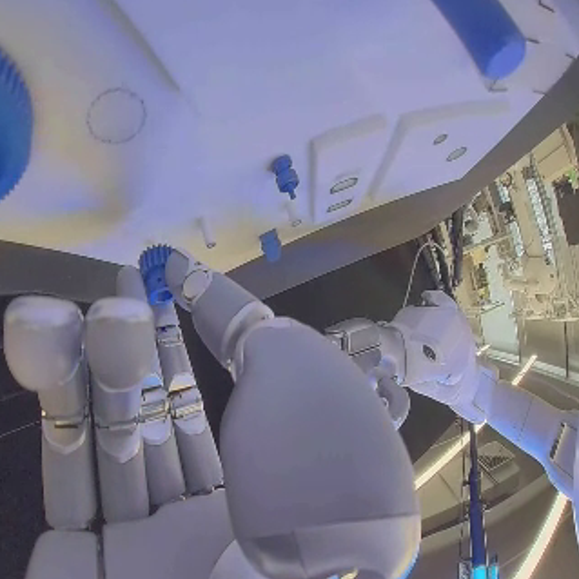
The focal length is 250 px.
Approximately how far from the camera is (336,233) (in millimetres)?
370

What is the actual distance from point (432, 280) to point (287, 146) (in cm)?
75.5

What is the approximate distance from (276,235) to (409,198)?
192 millimetres

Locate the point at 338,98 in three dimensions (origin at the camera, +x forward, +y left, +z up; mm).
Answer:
(121, -29, 81)

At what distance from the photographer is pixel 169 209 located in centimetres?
14.8

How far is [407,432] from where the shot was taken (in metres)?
1.349

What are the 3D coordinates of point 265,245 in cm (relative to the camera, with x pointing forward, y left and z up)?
(25.6, 2.4, 3.6)

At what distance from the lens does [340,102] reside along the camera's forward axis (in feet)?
0.407

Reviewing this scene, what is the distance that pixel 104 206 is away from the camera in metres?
0.110

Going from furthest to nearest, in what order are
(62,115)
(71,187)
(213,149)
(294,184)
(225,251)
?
(225,251) → (294,184) → (213,149) → (71,187) → (62,115)

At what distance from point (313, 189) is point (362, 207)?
4.38 inches

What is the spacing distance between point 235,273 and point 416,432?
1549 millimetres

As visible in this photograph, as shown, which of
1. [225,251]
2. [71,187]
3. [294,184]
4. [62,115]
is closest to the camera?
[62,115]

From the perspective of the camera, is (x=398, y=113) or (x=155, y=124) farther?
(x=398, y=113)

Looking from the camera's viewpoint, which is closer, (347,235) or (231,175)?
(231,175)

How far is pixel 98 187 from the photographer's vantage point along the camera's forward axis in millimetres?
97

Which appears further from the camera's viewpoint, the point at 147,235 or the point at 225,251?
the point at 225,251

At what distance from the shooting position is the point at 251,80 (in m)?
0.092

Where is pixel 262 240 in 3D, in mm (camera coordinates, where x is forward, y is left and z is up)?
(260, 28, 42)

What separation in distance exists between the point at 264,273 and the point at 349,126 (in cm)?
29.8

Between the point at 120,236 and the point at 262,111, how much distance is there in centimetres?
11.6

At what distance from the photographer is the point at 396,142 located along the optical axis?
0.170 m

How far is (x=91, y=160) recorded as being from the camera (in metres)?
0.081
